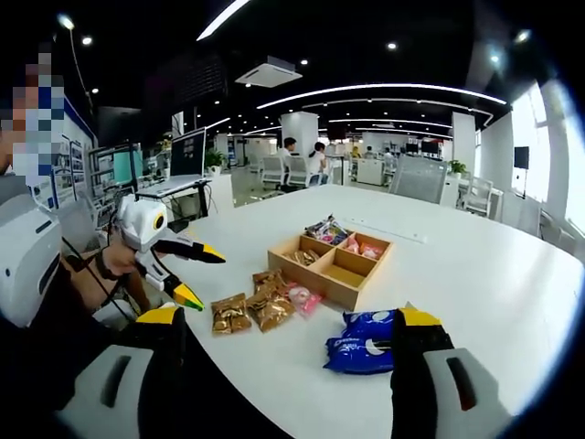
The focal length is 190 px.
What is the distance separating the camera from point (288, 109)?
5.29 meters

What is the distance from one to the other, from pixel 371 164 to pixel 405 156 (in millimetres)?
4146

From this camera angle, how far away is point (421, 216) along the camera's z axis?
691 mm

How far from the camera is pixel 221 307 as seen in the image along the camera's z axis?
0.28m

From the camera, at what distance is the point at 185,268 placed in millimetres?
407

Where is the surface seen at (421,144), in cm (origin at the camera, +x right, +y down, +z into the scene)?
(411.8, -244.8, 454.6)

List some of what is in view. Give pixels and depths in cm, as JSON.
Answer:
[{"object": "brown packets", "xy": [234, 315], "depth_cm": 26.9}, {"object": "blue Oreo packets", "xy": [361, 343], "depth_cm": 18.3}, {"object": "box", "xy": [333, 288], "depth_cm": 29.7}]

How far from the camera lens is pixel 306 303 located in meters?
0.29

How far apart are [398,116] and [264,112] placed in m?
4.31

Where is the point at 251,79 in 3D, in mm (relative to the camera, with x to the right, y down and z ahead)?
(-677, -2644, 2767)

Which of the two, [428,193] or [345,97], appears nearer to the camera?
[428,193]

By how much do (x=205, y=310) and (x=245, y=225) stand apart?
39.4cm

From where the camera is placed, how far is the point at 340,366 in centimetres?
17.2

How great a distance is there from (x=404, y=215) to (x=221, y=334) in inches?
30.17

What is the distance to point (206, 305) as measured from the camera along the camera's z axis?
301 mm

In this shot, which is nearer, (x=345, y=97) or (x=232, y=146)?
(x=345, y=97)

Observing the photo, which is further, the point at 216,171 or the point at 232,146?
the point at 232,146

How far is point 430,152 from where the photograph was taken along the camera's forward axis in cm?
440.4
